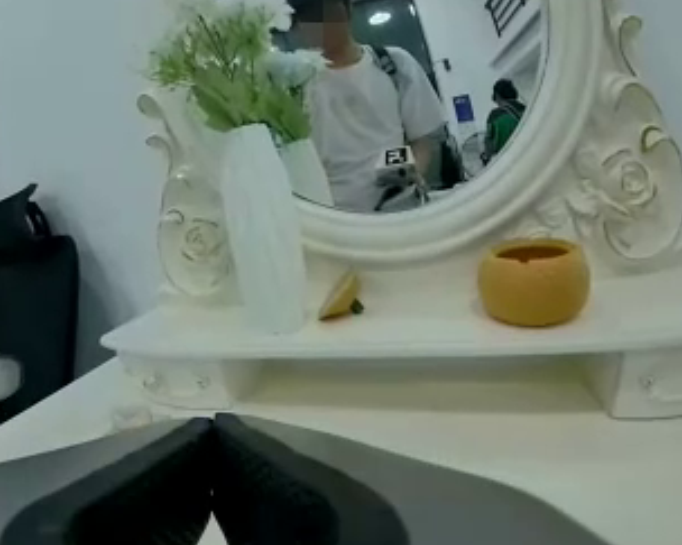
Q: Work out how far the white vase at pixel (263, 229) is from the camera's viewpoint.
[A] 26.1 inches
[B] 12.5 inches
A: B
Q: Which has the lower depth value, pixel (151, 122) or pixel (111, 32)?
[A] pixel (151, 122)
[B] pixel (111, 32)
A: A
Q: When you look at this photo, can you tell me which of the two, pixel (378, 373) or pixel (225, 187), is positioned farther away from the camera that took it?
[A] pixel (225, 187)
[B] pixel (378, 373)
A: B
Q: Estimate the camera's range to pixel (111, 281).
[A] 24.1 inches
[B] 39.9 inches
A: A
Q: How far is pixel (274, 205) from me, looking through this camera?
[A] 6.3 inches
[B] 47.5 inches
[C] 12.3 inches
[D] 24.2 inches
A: C
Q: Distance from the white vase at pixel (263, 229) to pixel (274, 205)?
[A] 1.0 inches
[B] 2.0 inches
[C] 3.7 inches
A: A
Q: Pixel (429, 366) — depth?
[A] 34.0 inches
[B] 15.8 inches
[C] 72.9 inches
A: B
